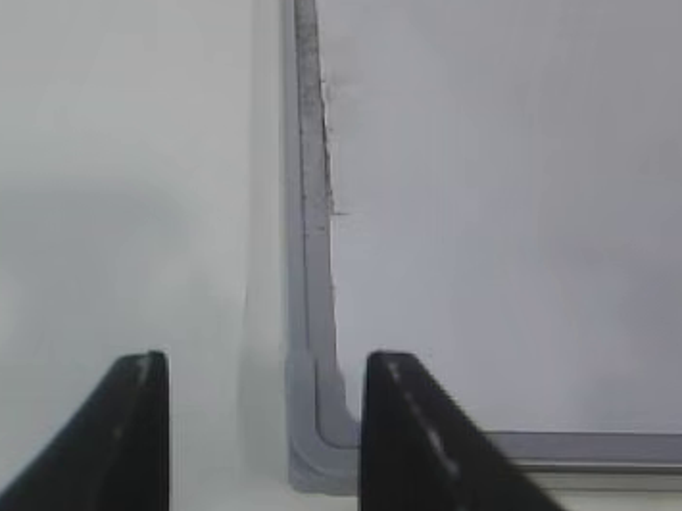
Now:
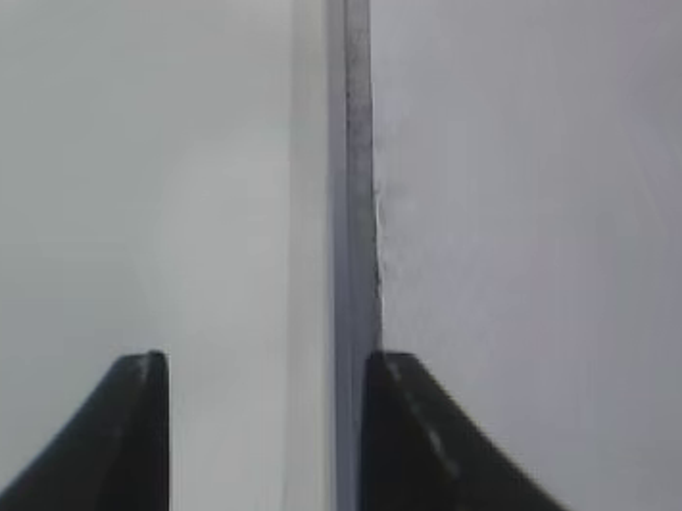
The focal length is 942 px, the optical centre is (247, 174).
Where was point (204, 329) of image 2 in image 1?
[176, 173]
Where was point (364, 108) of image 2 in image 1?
[310, 26]
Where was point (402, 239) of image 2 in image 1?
[344, 109]
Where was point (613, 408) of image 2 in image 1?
[529, 219]
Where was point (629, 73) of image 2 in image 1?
[527, 1]
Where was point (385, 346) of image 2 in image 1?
[331, 181]
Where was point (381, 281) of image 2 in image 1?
[327, 137]
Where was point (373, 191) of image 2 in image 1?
[319, 78]
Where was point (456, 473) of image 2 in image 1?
on the gripper
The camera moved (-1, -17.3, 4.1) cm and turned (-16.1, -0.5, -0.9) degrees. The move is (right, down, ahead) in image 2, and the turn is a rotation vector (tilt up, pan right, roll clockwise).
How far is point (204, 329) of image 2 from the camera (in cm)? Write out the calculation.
Match in image 1: (176, 173)
Lens distortion: small
With the camera's turn undone = (176, 173) rotated by (16.1, 0.5, 0.9) degrees = (184, -100)
Disparity in y = -100 - 329 = -429 px
Pixels from centre = -100 - 174 = -274 px
Depth = (focal length * move down - pixels from centre * move ahead) / disparity = (942 * (-17.3) - (-274) * 4.1) / (-429) = (-16296.6 - (-1123.4)) / (-429) = -15173.2 / (-429) = 35.4 cm
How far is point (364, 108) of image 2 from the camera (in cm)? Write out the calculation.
Match in image 1: (310, 26)
Lens distortion: small
With the camera's turn undone = (310, 26) rotated by (16.1, 0.5, 0.9) degrees = (329, -265)
Disparity in y = -265 - 108 = -373 px
Pixels from centre = -265 - 174 = -439 px
Depth = (focal length * move down - pixels from centre * move ahead) / disparity = (942 * (-17.3) - (-439) * 4.1) / (-373) = (-16296.6 - (-1799.9)) / (-373) = -14496.7 / (-373) = 38.9 cm
